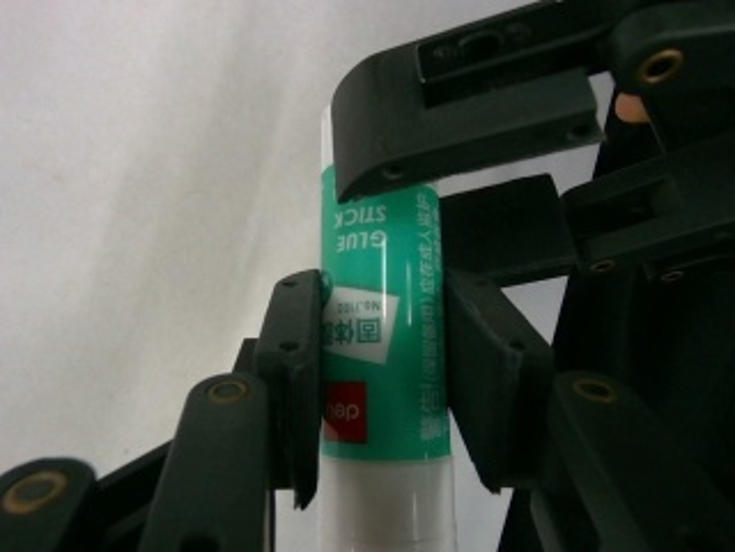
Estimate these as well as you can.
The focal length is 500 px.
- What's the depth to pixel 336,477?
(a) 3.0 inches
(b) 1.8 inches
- a
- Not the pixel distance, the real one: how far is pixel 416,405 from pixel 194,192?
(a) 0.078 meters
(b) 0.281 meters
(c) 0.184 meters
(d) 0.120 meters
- d
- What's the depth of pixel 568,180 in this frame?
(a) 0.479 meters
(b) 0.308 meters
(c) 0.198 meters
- c
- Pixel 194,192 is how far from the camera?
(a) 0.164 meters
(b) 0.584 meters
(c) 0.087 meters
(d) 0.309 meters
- a
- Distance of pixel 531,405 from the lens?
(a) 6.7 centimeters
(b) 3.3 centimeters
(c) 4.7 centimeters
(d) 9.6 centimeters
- a
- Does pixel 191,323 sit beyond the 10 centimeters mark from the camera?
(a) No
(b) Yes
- b
